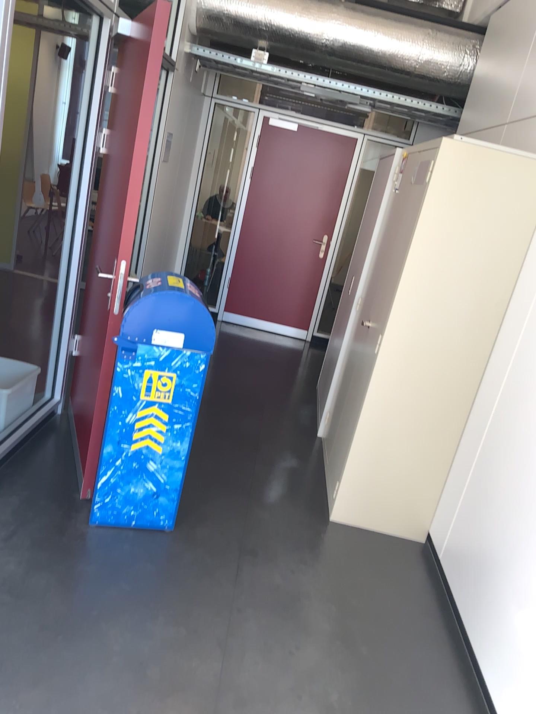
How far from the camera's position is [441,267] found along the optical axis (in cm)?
269

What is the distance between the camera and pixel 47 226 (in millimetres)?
3100

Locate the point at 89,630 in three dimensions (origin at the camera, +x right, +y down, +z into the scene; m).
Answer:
(-0.61, 0.94, 2.04)

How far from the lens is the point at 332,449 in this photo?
3.58m

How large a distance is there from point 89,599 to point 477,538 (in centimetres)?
153

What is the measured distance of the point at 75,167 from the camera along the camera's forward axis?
3.06m

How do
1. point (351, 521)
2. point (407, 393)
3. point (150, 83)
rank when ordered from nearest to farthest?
1. point (150, 83)
2. point (407, 393)
3. point (351, 521)

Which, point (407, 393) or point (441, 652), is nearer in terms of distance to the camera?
point (441, 652)

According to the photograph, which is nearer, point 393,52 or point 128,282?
point 128,282

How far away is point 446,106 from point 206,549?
368cm

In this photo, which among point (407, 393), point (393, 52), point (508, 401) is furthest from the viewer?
point (393, 52)

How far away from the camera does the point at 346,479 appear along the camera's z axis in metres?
3.00

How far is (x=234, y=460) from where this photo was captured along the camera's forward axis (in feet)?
11.3

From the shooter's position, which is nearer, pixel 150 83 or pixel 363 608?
pixel 150 83

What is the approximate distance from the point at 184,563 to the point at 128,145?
5.59 feet

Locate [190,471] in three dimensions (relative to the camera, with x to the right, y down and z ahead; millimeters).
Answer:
(-428, 628, 3217)

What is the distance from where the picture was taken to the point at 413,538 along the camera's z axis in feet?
10.0

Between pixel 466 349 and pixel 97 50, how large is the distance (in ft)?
7.49

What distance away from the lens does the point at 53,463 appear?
2965 mm

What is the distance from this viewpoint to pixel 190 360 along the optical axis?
7.95 ft

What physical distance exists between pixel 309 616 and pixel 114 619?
2.46 feet

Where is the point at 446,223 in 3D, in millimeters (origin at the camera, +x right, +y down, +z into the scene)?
(779, -579, 2623)

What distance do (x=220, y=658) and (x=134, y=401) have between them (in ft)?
3.32
